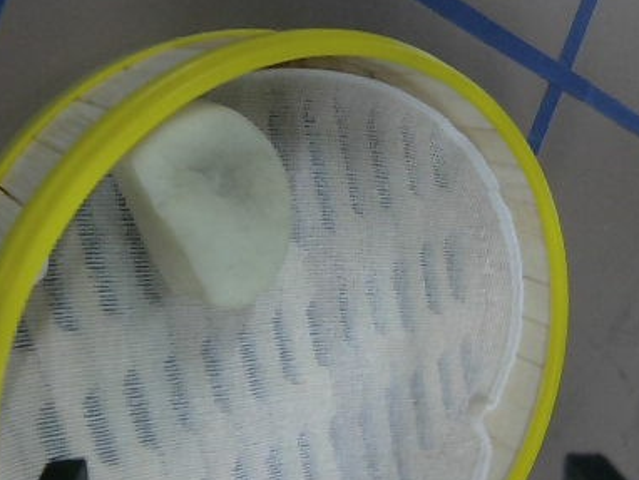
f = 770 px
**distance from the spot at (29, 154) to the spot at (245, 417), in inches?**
Around 4.9in

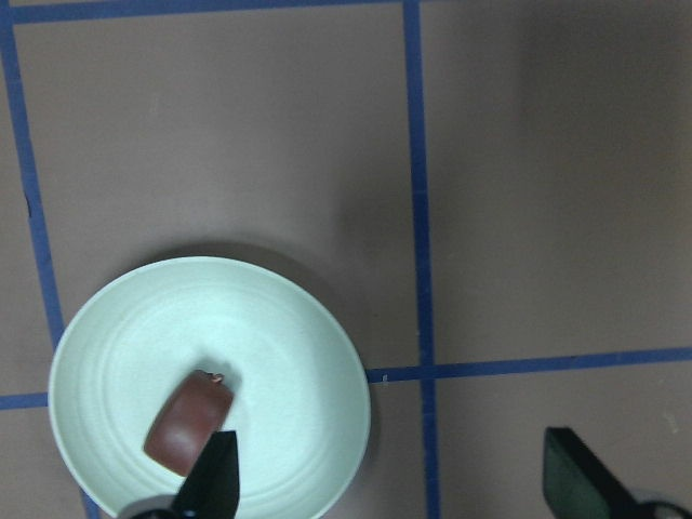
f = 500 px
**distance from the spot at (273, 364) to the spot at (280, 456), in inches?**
Around 2.6in

